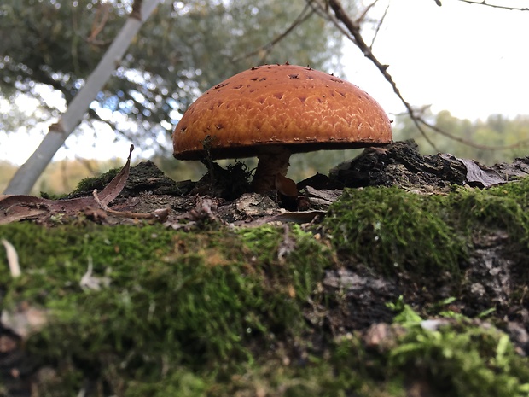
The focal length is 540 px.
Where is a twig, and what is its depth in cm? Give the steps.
Position in the image: (130, 214)
Edge pixels: (94, 199), (166, 218)
Span in the image = √((166 − 94)² + (218 − 199)²) = 74 px
Actual span ≈ 2.8 cm
Depth = focal length × actual span ÷ span in the image = 540 × 2.8 ÷ 74 = 20.4 cm
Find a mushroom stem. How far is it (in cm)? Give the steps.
Position in the image: (270, 168)
Edge pixels: (256, 192), (283, 146)
Span in the image = √((283 − 256)² + (192 − 146)²) = 53 px
Actual span ≈ 2.8 cm
Depth = focal length × actual span ÷ span in the image = 540 × 2.8 ÷ 53 = 28.5 cm
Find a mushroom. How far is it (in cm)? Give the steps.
Position in the image: (278, 119)
Edge pixels: (176, 128), (382, 109)
Span in the image = √((382 − 176)² + (128 − 109)²) = 207 px
Actual span ≈ 9.4 cm
Depth = focal length × actual span ÷ span in the image = 540 × 9.4 ÷ 207 = 24.5 cm
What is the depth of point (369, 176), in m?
0.266
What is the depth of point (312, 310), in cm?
16.9
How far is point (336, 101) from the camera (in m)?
0.243
